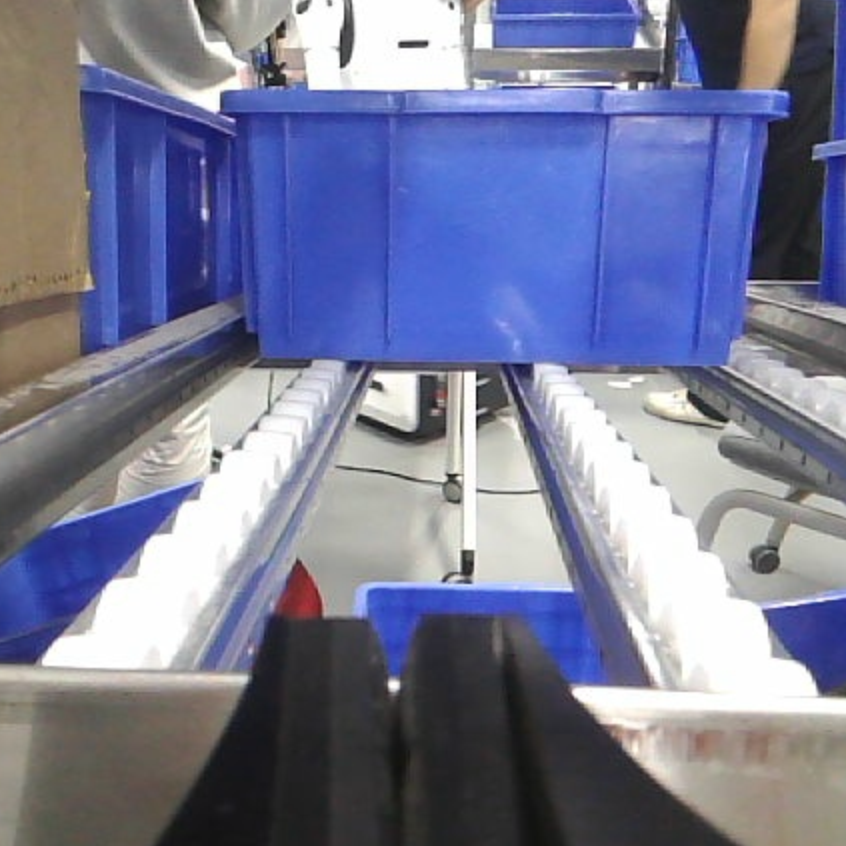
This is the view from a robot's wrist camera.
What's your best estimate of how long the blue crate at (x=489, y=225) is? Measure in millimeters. 347 millimeters
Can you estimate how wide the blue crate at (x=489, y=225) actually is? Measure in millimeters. 175 millimeters
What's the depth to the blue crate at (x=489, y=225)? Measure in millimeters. 626 millimeters
